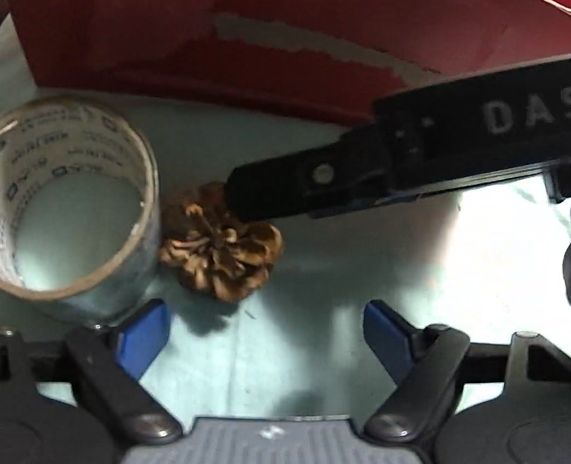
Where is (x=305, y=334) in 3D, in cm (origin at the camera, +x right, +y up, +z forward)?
(1.0, -5.0, 19.3)

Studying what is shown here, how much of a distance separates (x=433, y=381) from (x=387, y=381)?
4.99 inches

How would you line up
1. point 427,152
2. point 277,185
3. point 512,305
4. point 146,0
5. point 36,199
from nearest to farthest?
point 427,152 → point 277,185 → point 146,0 → point 36,199 → point 512,305

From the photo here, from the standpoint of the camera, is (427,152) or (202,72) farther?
(202,72)

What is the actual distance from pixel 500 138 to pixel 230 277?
13.1cm

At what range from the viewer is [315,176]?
0.376ft

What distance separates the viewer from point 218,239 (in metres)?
0.170

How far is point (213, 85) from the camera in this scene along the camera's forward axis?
8.42 inches

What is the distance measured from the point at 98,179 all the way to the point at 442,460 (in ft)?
0.659

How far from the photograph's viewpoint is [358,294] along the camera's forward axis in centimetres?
20.7

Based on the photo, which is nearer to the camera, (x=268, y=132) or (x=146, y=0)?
(x=146, y=0)

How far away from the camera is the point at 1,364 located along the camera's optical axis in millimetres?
75

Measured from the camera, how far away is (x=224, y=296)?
17.4 cm

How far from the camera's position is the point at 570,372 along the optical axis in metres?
0.070

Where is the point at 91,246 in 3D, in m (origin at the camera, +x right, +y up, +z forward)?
(-0.096, -0.008, 0.185)

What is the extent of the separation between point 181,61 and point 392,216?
0.479 feet

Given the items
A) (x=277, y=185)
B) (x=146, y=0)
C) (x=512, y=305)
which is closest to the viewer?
(x=277, y=185)

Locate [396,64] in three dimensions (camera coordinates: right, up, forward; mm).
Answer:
(58, 86, 193)

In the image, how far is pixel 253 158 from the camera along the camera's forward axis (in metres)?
0.222

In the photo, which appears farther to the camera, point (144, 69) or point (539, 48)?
point (144, 69)

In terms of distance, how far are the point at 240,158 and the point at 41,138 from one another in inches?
4.19

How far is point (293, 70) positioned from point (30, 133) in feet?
0.444

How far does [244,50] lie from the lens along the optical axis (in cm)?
18.9
